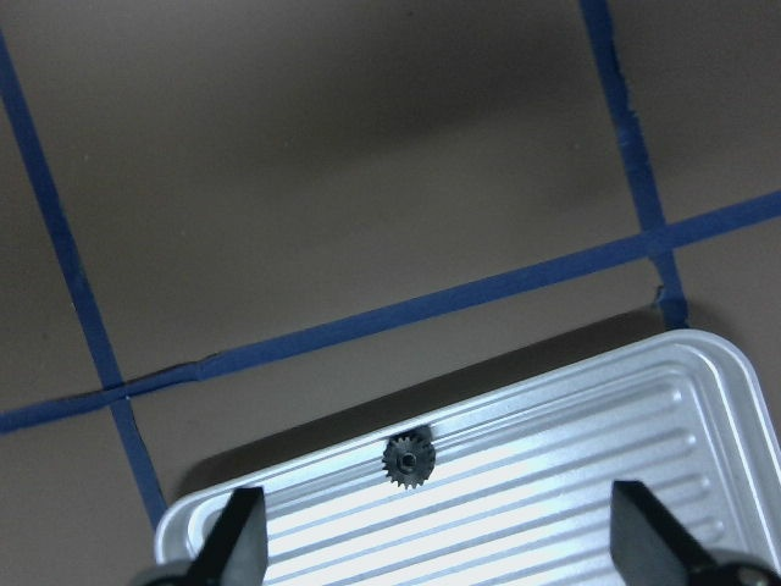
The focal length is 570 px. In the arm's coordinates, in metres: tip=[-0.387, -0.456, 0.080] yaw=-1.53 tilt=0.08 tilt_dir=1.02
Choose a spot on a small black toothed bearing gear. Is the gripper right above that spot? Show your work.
Small black toothed bearing gear: pixel (408, 458)
Spot straight below the gripper: (434, 420)
Offset right in the image ≈ -0.012 m
Offset up in the image ≈ -0.015 m
Image right, in the arm's axes = (cos(yaw), sin(yaw)) = (cos(-1.53), sin(-1.53)) = (0.041, -0.999)
Image up, in the arm's axes = (-sin(yaw), cos(yaw)) = (0.999, 0.041)
Move = offset right · image right + offset up · image up = -0.012 · (0.041, -0.999) + (-0.015) · (0.999, 0.041) = (-0.015, 0.011) m
New position = tip + move = (-0.387, -0.456) + (-0.015, 0.011) = (-0.402, -0.445) m
Length of the move = √((-0.015)² + 0.011²) = 0.019 m
Lined up (within 0.02 m)? 0.019 < 0.02, so yes
